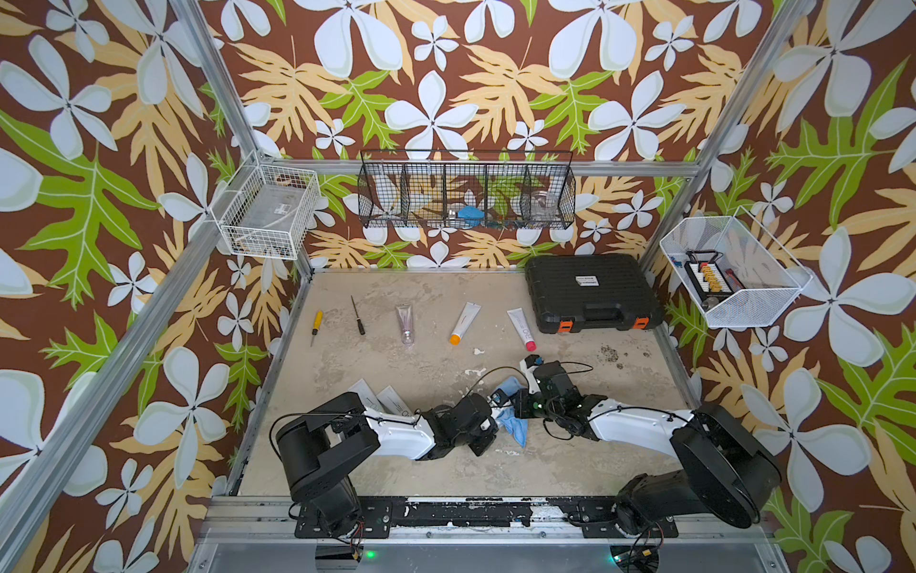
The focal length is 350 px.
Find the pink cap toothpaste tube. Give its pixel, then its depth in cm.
(516, 315), 110.1 cm
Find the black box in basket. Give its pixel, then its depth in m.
(705, 275), 0.846 m
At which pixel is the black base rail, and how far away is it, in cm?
(315, 518), 75.5 cm
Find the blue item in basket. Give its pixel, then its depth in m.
(472, 215), 0.963 m
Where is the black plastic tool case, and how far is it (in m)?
(575, 292), 1.102 m
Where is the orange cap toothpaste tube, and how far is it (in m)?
(470, 313), 1.105 m
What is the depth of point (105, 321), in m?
0.532
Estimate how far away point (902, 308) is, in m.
0.516
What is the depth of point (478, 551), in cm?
72.8
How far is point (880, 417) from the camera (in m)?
0.541
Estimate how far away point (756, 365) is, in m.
0.780
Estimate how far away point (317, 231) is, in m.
1.141
